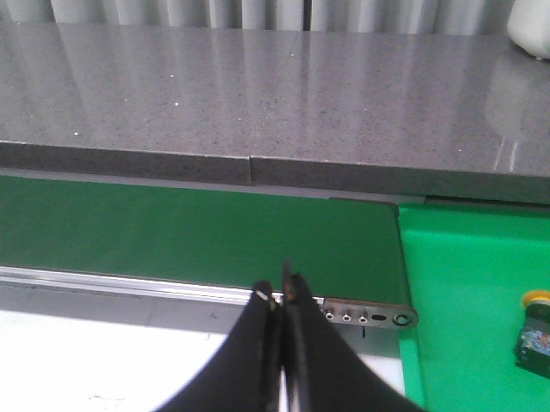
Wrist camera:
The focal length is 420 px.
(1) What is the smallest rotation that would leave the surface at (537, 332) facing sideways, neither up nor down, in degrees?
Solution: About 84 deg.
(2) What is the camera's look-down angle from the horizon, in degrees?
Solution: About 37 deg.
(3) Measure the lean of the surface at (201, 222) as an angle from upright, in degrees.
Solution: About 87 deg.
